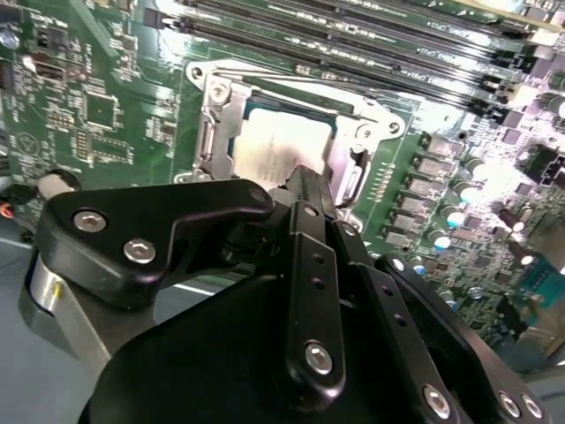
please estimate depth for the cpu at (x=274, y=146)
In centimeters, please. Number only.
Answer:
16.5
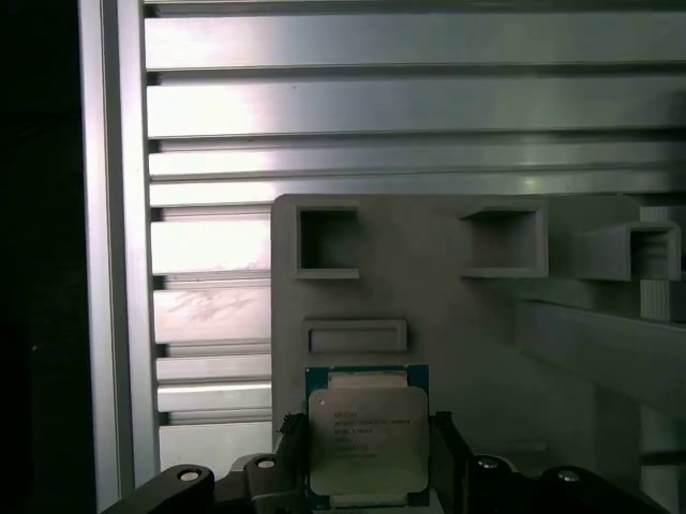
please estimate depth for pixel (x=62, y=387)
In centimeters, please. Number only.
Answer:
105.3
